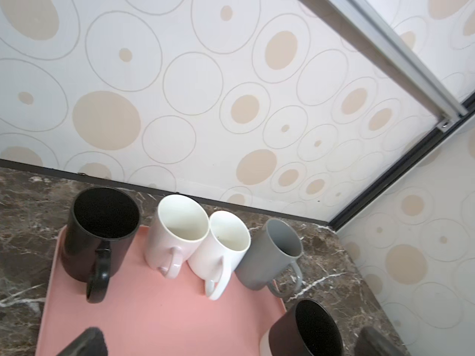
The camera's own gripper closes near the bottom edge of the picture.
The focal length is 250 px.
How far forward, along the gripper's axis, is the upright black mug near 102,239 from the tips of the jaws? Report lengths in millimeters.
175 mm
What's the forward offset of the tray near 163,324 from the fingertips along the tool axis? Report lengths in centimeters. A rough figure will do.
18 cm
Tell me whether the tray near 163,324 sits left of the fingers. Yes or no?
Yes
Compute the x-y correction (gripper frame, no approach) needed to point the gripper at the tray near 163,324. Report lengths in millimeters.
Left: 88 mm, down: 220 mm
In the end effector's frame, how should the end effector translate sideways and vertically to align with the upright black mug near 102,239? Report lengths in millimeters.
Left: 140 mm, down: 77 mm
